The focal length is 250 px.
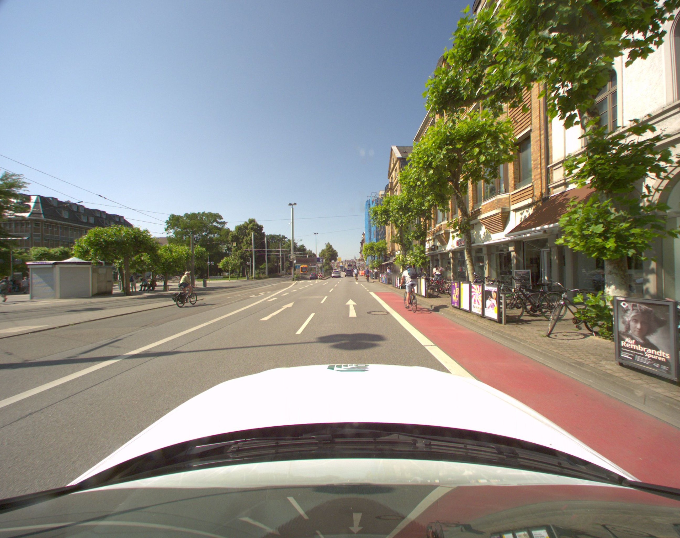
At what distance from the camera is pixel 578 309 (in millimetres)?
5222

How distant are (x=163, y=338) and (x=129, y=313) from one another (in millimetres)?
7062

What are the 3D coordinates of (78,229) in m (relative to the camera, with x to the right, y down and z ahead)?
(-73.85, -10.47, 70.52)

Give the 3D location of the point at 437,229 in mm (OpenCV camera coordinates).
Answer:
(8023, -3255, 22064)

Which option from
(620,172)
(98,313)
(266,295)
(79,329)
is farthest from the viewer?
(266,295)

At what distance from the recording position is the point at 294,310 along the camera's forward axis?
34.1ft

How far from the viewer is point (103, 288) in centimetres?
2102

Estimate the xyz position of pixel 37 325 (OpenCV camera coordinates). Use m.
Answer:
(-11.11, 2.07, 9.19)

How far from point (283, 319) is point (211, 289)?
24990 mm

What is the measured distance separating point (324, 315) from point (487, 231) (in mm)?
11727

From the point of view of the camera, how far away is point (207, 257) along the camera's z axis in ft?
102

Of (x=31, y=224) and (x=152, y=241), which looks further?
(x=31, y=224)

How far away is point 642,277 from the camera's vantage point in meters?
7.21

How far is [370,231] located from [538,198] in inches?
1971

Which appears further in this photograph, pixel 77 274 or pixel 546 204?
pixel 77 274

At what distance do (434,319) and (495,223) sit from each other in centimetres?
880

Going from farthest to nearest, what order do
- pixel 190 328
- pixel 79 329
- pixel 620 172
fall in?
1. pixel 79 329
2. pixel 190 328
3. pixel 620 172

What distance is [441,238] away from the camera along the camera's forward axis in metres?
21.4

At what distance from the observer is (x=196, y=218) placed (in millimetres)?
75128

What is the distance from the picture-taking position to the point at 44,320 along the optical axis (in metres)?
10.6

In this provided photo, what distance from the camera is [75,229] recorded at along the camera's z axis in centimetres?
6968

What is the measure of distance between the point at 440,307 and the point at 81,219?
101100mm

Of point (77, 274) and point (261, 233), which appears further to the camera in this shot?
point (261, 233)
